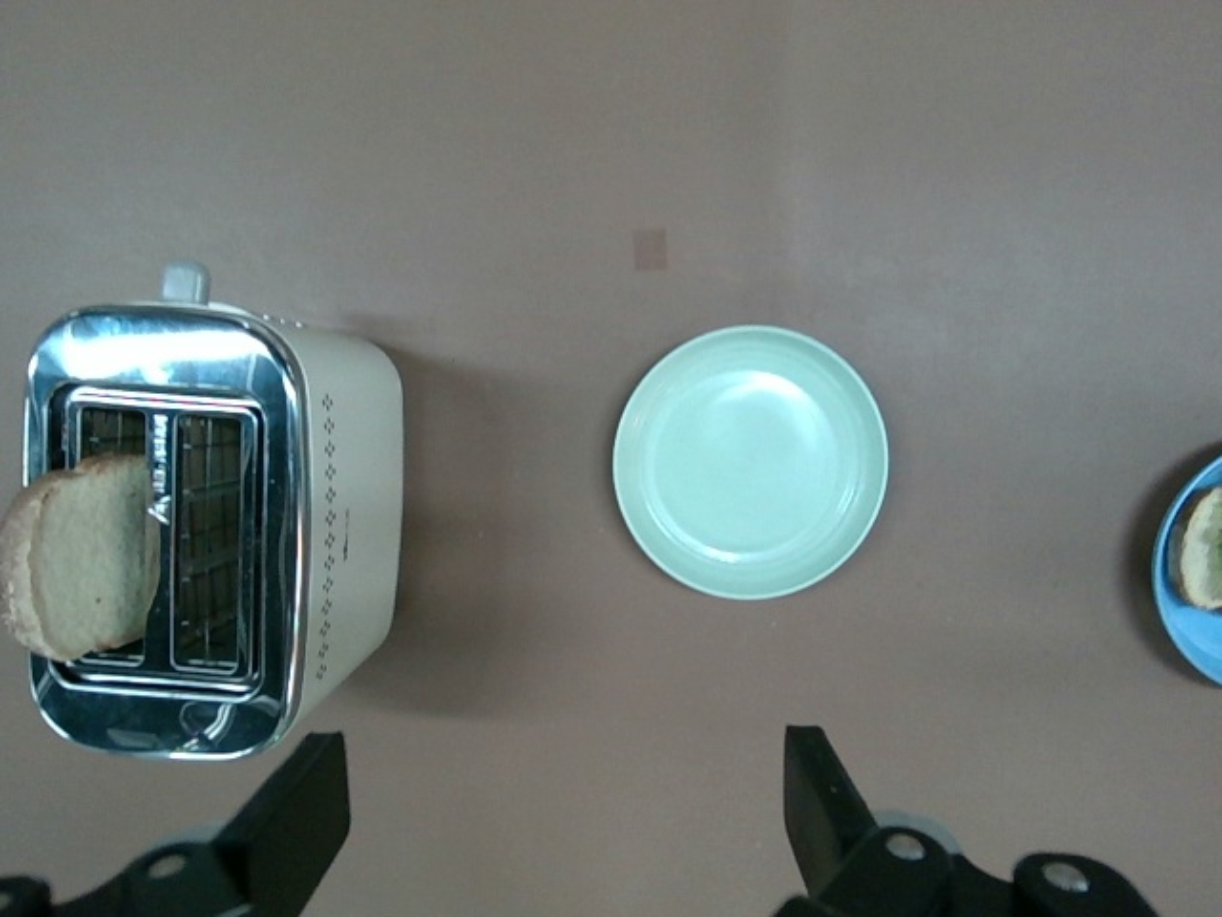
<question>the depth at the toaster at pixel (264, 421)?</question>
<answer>Approx. 38.3 centimeters</answer>
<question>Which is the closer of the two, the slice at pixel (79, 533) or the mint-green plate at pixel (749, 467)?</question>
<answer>The slice</answer>
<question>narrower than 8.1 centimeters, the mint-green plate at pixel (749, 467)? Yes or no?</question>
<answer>No</answer>
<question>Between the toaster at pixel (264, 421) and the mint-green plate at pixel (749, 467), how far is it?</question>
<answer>Approx. 32.9 centimeters</answer>
